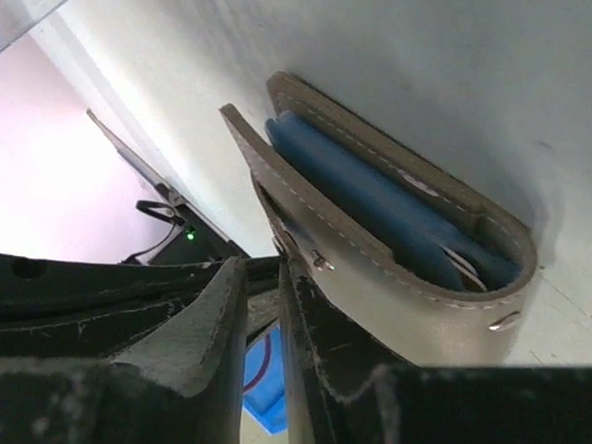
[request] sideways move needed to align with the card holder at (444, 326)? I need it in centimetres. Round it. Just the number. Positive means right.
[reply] +3
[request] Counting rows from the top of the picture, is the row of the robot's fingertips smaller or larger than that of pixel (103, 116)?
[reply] larger
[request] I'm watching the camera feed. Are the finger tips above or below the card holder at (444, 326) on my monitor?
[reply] above
